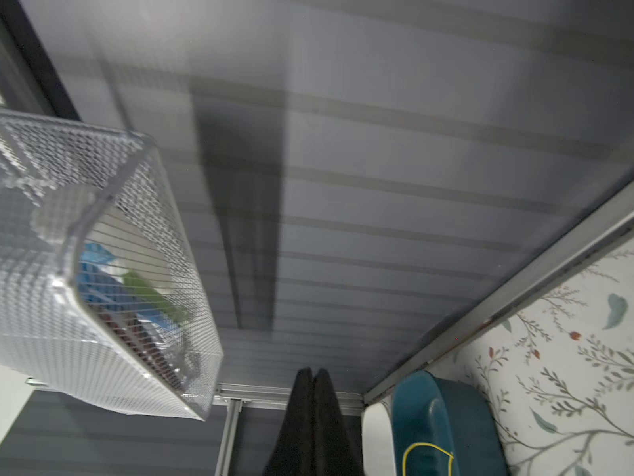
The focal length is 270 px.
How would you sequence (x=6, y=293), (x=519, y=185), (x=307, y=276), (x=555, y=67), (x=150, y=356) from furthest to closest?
(x=307, y=276) > (x=519, y=185) > (x=150, y=356) > (x=555, y=67) > (x=6, y=293)

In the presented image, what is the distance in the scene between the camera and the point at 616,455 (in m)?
0.201

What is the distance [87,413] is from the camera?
2.405 feet

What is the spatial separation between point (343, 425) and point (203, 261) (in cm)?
29.7

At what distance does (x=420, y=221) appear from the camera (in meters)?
0.265

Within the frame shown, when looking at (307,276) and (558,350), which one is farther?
(307,276)

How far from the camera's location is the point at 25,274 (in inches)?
4.49

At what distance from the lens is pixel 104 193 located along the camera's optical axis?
12.8 centimetres

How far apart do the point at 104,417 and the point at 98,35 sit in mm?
931

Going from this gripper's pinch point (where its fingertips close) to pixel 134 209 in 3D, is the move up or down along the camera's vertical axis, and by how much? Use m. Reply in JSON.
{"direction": "up", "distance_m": 0.064}

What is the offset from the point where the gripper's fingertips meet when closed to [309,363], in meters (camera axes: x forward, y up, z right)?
(0.521, -0.219, -0.015)

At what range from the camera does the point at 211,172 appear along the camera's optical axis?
0.749 feet

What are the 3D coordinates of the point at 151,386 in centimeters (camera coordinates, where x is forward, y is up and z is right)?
(22.9, -11.8, -14.1)

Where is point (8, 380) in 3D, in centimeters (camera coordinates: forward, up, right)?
(68.2, -34.4, -79.2)

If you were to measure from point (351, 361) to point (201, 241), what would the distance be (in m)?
0.446

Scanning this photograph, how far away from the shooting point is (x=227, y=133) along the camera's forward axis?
0.201 metres

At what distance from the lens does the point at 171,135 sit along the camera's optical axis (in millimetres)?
203

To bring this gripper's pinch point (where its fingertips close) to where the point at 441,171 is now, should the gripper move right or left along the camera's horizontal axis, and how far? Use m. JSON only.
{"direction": "right", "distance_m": 0.105}

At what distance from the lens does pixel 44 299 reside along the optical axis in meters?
0.120

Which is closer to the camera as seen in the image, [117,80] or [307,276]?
[117,80]

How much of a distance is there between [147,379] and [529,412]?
13.81 inches

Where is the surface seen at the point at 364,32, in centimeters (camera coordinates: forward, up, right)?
(15.1, 11.1, 2.7)

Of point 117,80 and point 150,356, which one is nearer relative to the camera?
point 117,80

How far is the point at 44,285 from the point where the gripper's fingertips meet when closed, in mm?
123

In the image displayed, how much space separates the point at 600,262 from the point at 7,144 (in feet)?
1.421

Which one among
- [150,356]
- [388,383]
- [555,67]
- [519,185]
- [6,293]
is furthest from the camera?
[388,383]

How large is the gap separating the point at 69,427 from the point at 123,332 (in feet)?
2.881
